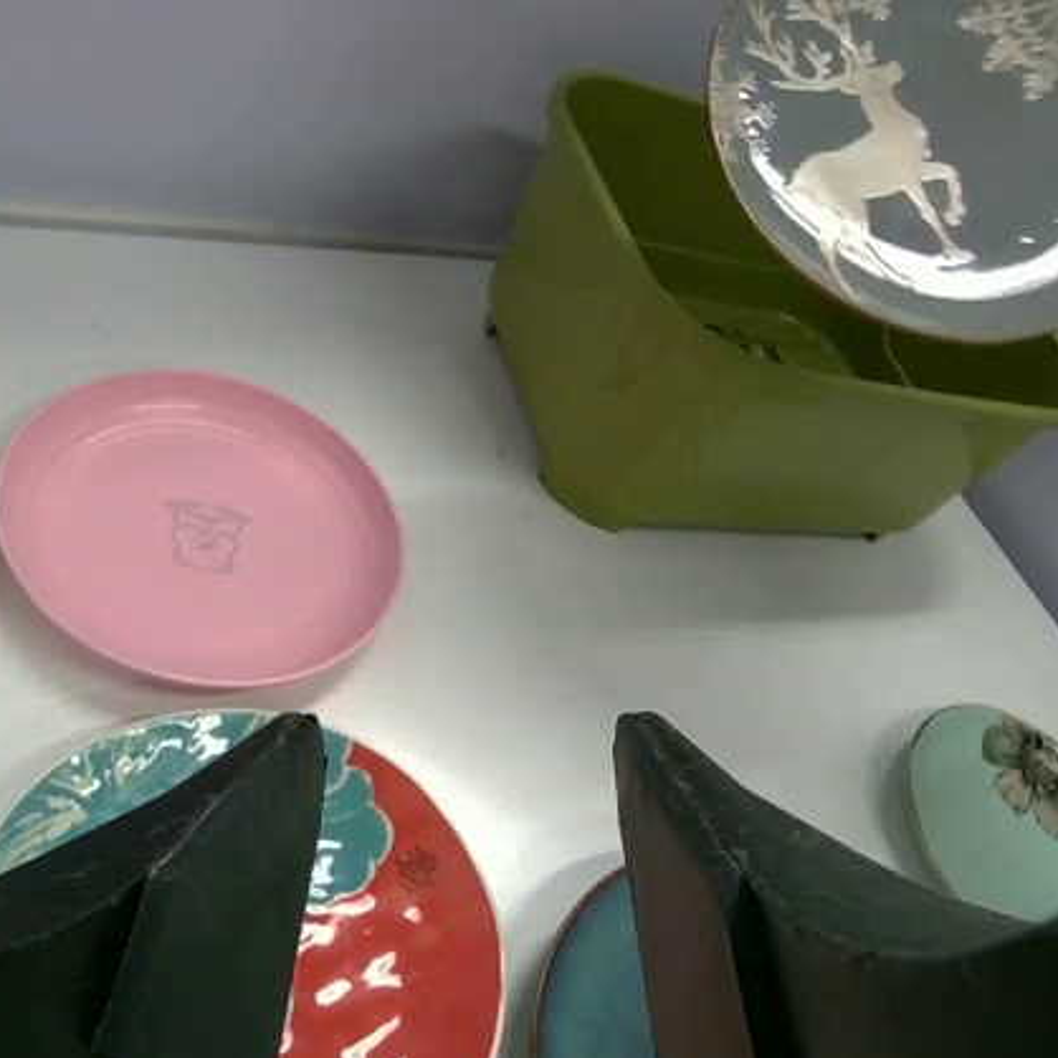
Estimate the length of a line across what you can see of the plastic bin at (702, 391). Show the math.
Actual size ≈ 35.1 cm
Edges: (517, 228), (936, 507)
Apparent size = √((936 - 517)² + (507 - 228)²) = 503 px
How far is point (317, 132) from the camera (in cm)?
64.3
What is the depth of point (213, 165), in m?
0.63
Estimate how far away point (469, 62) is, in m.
0.65
